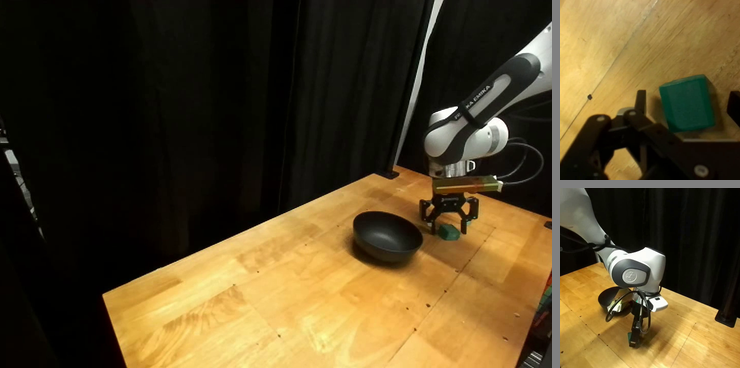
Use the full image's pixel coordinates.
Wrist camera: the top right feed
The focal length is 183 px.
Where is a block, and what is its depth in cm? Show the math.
Pixel: (687, 104)
Endpoints: (662, 109), (711, 100)
Size in pixels = sqrt((711 - 662)**2 + (109 - 100)**2) = 50 px
Actual size ~ 4.3 cm
Depth = focal length * actual size / size in pixels = 183 * 4.3 / 50 = 15.7 cm
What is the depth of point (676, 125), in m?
0.16
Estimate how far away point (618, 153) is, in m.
0.21
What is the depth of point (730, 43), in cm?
16.9
